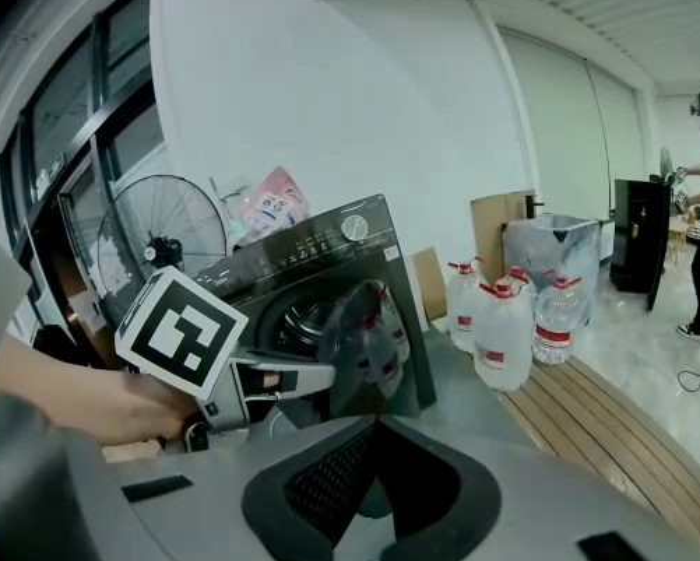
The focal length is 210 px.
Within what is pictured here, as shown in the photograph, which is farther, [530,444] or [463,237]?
[463,237]

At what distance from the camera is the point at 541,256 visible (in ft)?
3.128

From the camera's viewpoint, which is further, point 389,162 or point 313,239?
point 389,162

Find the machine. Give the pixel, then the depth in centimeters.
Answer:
(315,256), 54.6 centimeters

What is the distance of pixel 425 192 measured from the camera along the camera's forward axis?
1244mm

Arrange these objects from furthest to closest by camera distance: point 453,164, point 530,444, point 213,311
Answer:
point 453,164, point 530,444, point 213,311

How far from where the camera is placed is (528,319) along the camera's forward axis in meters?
0.658

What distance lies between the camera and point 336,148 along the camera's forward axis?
1.155 meters

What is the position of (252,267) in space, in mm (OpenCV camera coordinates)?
(-255, -37, 542)

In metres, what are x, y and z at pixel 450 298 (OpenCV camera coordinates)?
(0.564, 0.093, 1.097)

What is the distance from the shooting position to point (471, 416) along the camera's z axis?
63.9 cm

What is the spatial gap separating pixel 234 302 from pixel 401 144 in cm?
123.4

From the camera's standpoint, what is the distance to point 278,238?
0.528 m

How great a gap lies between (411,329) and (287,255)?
42.8cm

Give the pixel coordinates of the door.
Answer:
(356, 346)

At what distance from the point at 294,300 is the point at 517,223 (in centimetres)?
149.6

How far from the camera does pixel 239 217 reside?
566 mm

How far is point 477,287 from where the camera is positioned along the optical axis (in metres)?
0.934

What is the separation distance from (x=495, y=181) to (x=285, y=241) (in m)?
1.501
